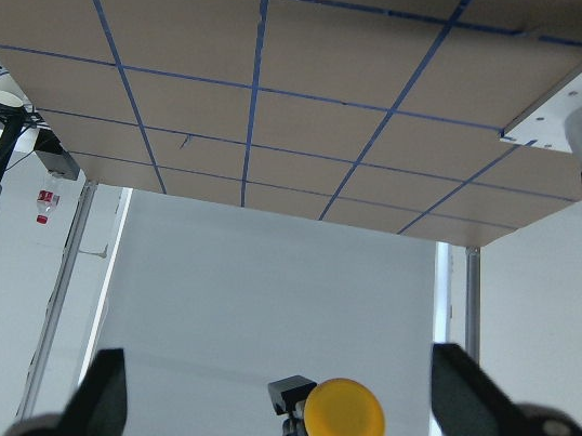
gripper line to the yellow button, vertical (wrist cam)	0.124 m down
the yellow button forward distance from tips along the tool axis	0.178 m
left/right shift for the yellow button	0.060 m to the right
